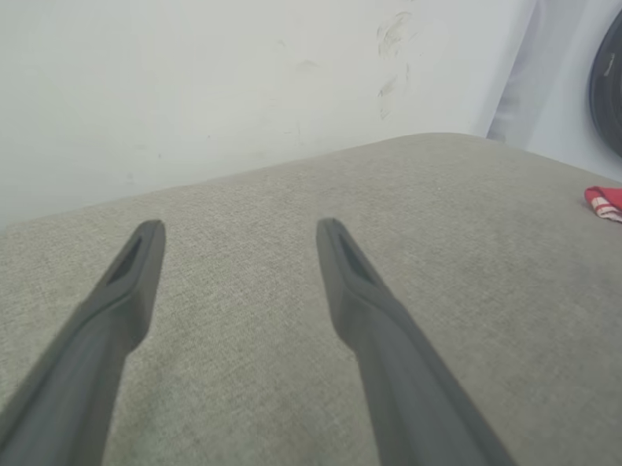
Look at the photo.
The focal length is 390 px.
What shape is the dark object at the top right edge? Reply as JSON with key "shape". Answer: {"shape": "round"}
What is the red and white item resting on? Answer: It is resting on the speckled grey-beige surface.
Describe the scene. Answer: Two grey gripper fingers reach over a mostly empty, speckled grey-beige surface. A pale, slightly scuffed wall stands behind it. At the right edge, a bit of red and white cloth-like material is partly in view, with part of a dark, curved object on something white above it.
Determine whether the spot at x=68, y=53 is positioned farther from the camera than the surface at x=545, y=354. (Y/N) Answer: Y
